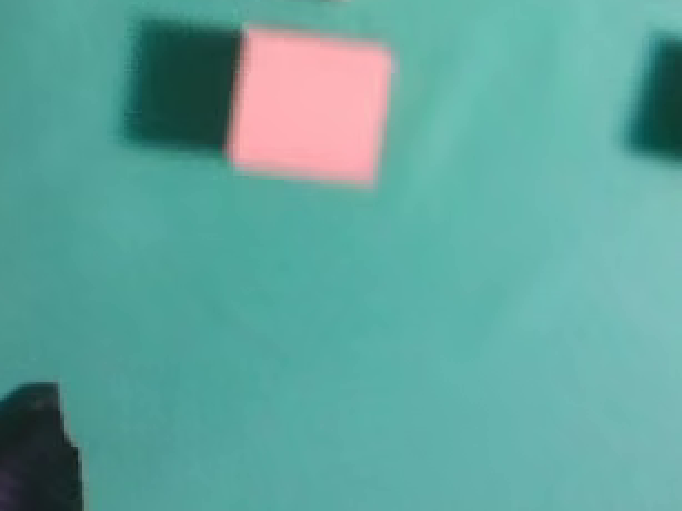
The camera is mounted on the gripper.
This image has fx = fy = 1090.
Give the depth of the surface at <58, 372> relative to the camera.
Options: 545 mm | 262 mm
262 mm
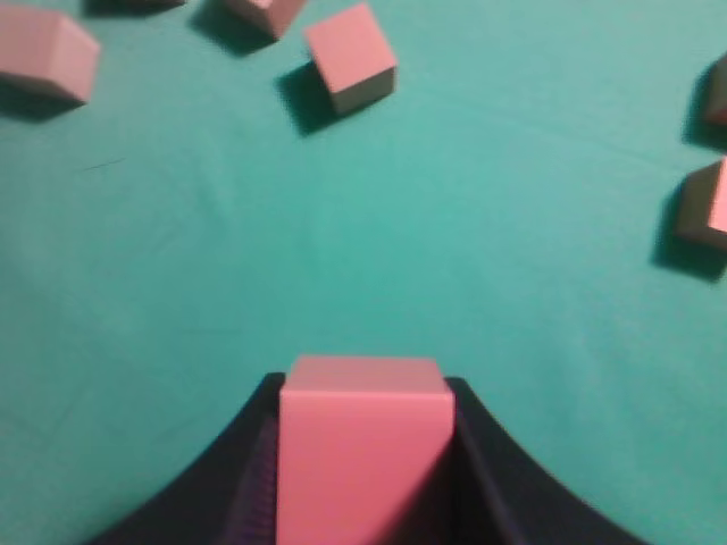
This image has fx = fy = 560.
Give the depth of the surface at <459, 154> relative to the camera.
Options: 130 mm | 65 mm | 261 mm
261 mm
